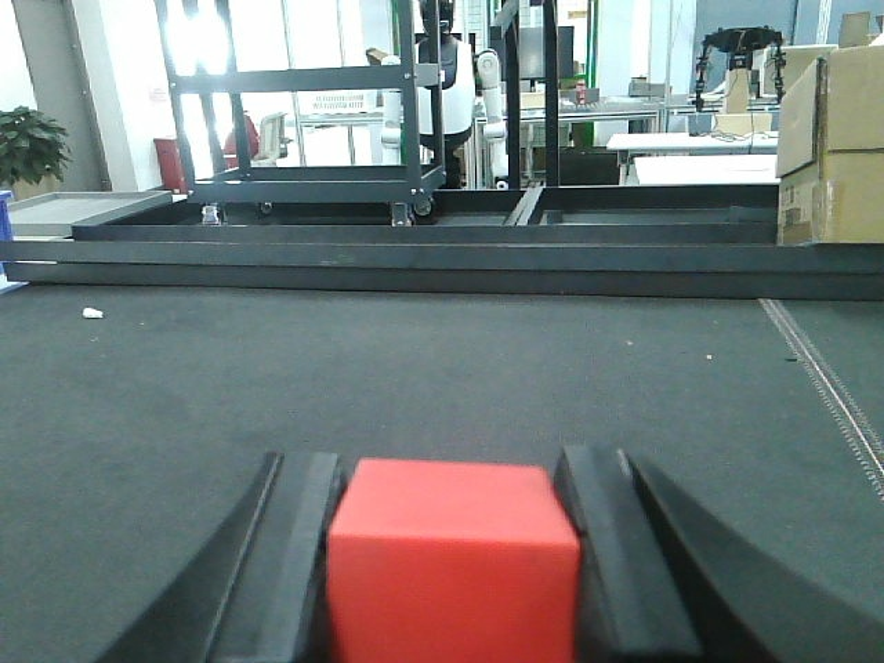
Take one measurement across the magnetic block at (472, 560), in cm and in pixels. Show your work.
True span ≈ 3.1 cm
Edge pixels: (328, 560), (579, 560)
Span in pixels = 579 - 328 = 251 px
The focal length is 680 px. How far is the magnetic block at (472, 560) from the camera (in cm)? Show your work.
Distance from the camera = focal length × true span / span in pixels = 680 × 3.1 / 251 = 8.4 cm
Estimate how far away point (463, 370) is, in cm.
80.8
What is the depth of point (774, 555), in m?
0.495
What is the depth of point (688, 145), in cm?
269.8
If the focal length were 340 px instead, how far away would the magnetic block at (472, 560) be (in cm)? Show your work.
Distance from the camera = focal length × true span / span in pixels = 340 × 3.1 / 251 = 4.2 cm
